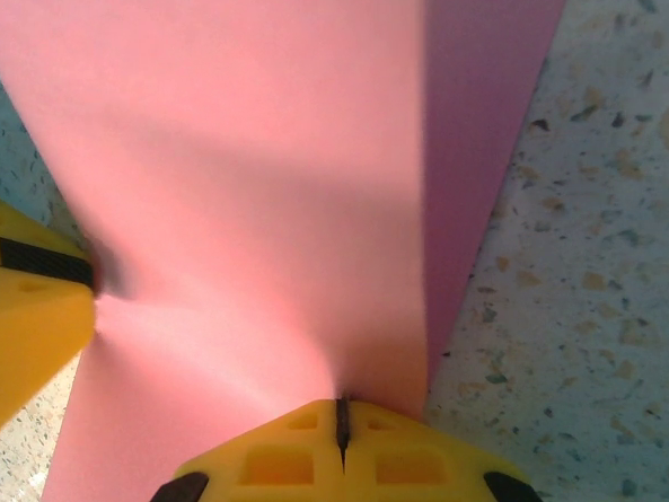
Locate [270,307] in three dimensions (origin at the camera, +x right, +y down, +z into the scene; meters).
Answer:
(-0.014, 0.012, 0.095)

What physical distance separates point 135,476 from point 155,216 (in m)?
0.086

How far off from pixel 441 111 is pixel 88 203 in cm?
9.4

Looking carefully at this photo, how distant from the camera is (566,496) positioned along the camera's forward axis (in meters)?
0.075

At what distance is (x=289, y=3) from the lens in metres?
0.077

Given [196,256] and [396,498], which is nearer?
[396,498]

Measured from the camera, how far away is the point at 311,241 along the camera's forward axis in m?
0.086

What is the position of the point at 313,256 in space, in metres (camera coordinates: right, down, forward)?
(-0.004, 0.001, 0.087)

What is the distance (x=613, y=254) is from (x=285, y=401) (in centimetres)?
7.2

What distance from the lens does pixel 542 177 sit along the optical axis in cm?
6.6

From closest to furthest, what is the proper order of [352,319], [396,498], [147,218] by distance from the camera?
[396,498]
[352,319]
[147,218]

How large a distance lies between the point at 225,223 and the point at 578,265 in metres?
0.067

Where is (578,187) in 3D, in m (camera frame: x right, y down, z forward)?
(0.036, -0.009, 0.064)

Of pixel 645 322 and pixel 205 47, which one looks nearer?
pixel 645 322

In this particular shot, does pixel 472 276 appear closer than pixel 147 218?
Yes

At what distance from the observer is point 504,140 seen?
0.067 meters

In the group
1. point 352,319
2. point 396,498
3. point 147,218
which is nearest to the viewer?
point 396,498

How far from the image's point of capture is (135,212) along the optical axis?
0.108 metres

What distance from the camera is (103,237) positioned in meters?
0.116

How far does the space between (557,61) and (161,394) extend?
118 mm

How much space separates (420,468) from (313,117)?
6.2 centimetres

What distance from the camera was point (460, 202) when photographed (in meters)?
0.072

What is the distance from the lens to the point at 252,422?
10.7 centimetres
